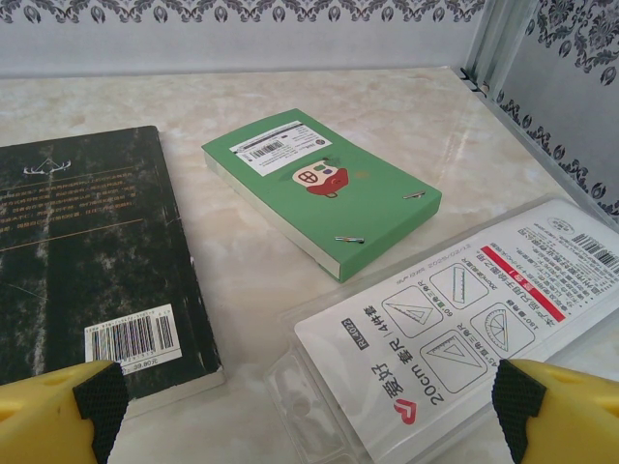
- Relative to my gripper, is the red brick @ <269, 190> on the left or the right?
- Not found
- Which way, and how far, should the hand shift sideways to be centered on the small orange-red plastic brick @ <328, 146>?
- No small orange-red plastic brick in view
